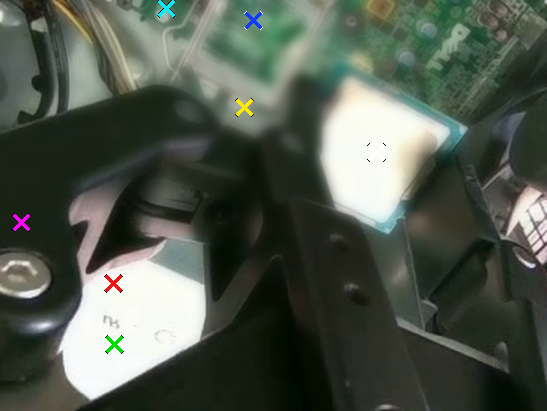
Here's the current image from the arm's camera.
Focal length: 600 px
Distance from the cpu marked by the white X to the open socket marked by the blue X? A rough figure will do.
Approx. 15 cm.
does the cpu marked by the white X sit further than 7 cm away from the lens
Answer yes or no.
Yes.
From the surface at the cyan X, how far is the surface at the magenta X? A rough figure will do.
Approx. 23 cm.
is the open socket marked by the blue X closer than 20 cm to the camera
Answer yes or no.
No.
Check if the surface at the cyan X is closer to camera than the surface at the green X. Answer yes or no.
No.
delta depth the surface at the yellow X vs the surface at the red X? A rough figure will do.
Approx. 9 cm.
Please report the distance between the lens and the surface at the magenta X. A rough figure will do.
Approx. 7 cm.
